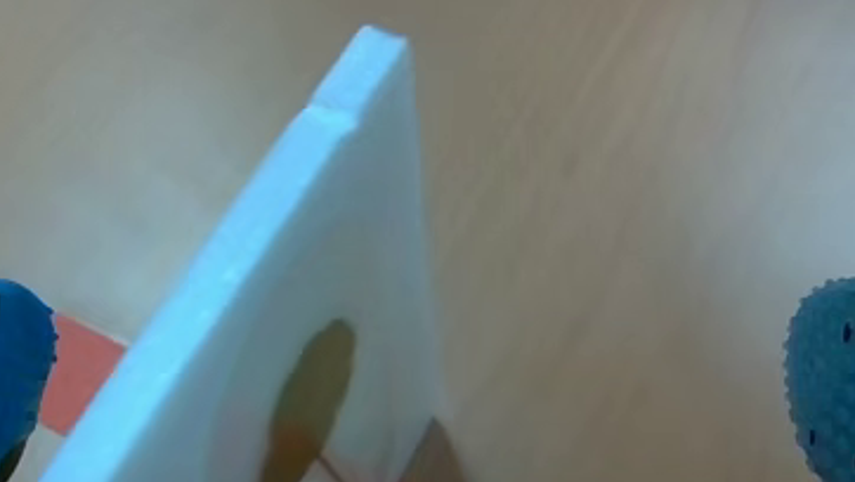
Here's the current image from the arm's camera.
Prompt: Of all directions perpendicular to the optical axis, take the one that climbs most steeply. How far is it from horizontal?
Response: 35°.

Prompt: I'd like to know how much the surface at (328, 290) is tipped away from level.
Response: 86°.

